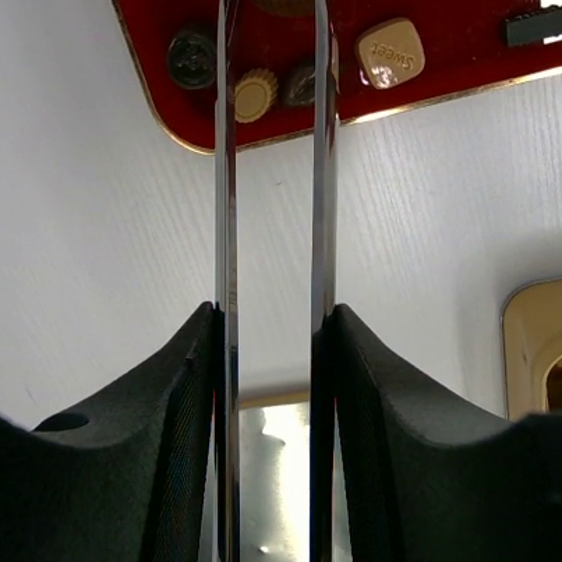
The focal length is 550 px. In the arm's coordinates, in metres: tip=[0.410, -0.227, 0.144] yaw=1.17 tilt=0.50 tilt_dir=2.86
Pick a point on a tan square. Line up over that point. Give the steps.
Tan square: pixel (389, 49)
Spot straight below the gripper: (293, 190)
Offset right in the picture ≈ 0.040 m
Offset up in the picture ≈ 0.066 m
Picture right, in the arm's axes = (cos(yaw), sin(yaw)) = (cos(1.17), sin(1.17)) = (0.390, 0.921)
Picture up, in the arm's axes = (-sin(yaw), cos(yaw)) = (-0.921, 0.390)
Move = offset right × picture right + offset up × picture up = 0.040 × (0.390, 0.921) + 0.066 × (-0.921, 0.390) = (-0.045, 0.063) m
New position = tip + move = (0.410, -0.227) + (-0.045, 0.063) = (0.365, -0.164) m
Distance to move = √((-0.045)² + 0.063²) = 0.077 m
Lined up before the move (within 0.02 m)? 0.077 ≥ 0.02, so no
